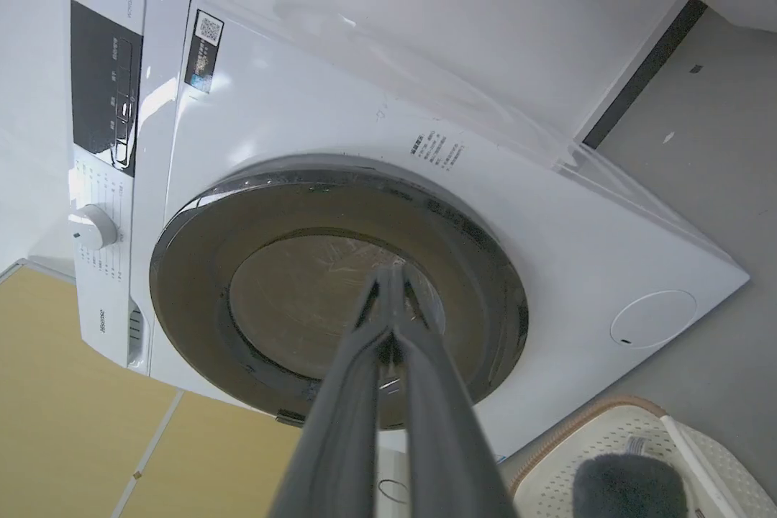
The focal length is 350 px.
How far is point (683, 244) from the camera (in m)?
0.408
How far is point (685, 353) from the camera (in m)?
0.504
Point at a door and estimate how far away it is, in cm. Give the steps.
Position in the image: (200, 287)
Opposite edges: (155, 309), (515, 270)
Apparent span = sqrt((515 - 155)^2 + (309 - 270)^2) = 362 px
True span: about 45.0 cm
Depth = focal length * true span / apparent span = 350 * 45.0 / 362 = 43.5 cm
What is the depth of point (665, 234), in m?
0.400
